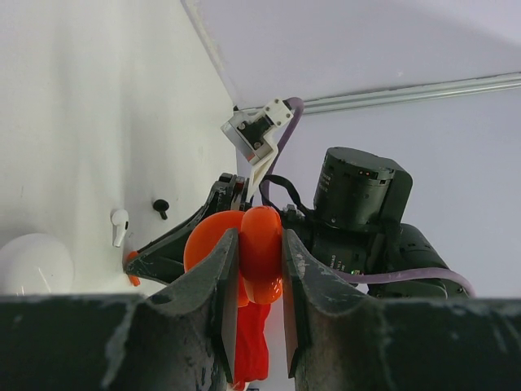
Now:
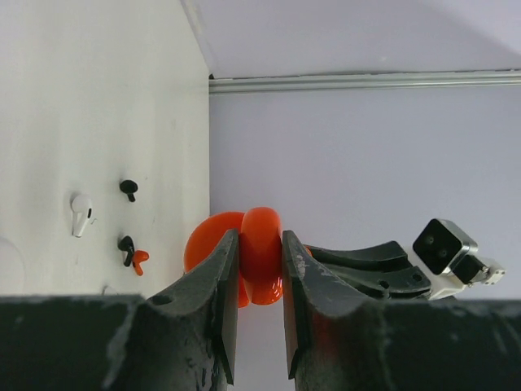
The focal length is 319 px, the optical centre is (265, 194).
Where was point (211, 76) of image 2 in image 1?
[235, 108]
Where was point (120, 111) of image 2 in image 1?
[152, 140]
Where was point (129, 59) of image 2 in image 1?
[157, 96]
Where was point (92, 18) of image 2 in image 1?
[126, 64]
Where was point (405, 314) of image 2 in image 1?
on the gripper
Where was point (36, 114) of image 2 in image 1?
[82, 143]
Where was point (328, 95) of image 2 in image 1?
[348, 114]
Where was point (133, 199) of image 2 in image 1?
[165, 217]
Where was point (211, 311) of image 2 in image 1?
on the gripper
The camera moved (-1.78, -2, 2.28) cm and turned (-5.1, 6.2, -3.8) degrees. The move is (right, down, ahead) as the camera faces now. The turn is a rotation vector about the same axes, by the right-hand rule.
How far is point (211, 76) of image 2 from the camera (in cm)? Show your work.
Same point in image 1: (235, 108)
Lens distortion: small
Without the rotation = (235, 108) rotated by (5.1, -6.2, 3.8) degrees = (205, 72)
Shift in x = 205 - 211 = -6 px, too small to triangulate
Depth ≈ 84.2 cm
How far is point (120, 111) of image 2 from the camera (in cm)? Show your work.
Same point in image 1: (152, 140)
Lens distortion: small
Without the rotation = (152, 140) rotated by (5.1, -6.2, 3.8) degrees = (114, 98)
Shift in y = 98 - 111 = -13 px
Pixels from centre = 98 - 194 = -96 px
Depth = (focal length × move down - pixels from centre × move ahead) / shift = (319 × (-2) - (-96) × 2.28) / (-13) = (-638 - (-218.88)) / (-13) = -419.12 / (-13) = 32.2 cm
